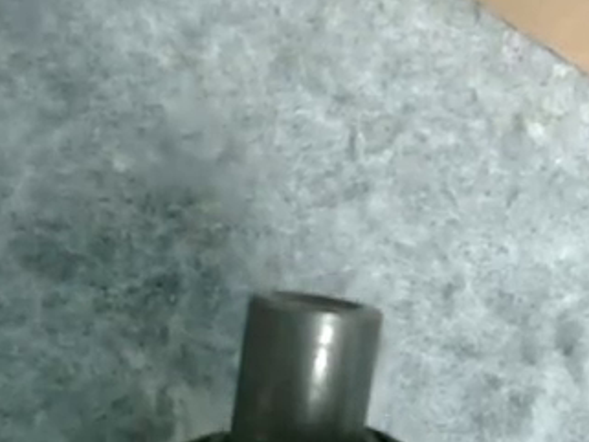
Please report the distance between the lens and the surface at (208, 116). 189 millimeters
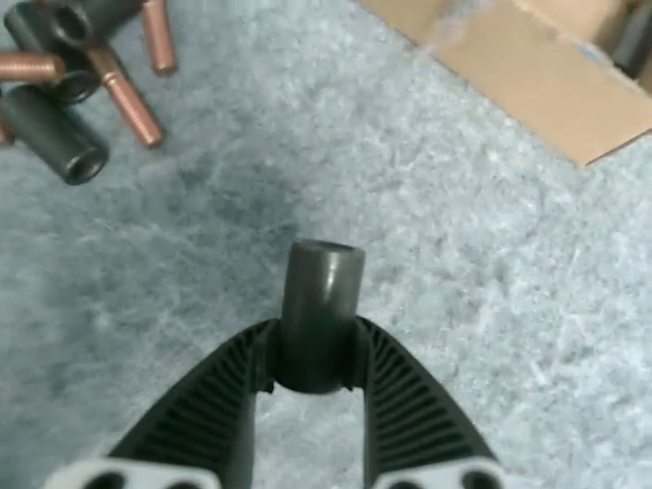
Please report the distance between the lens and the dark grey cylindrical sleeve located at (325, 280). 110 millimeters
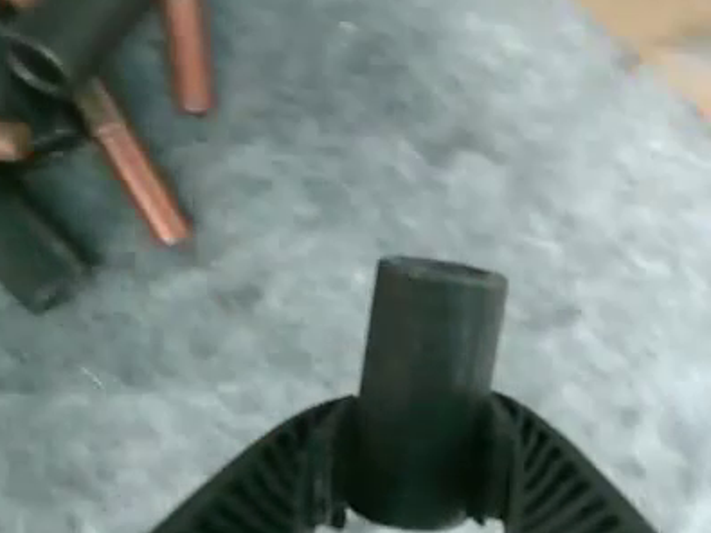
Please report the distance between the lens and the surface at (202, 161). 199 millimeters
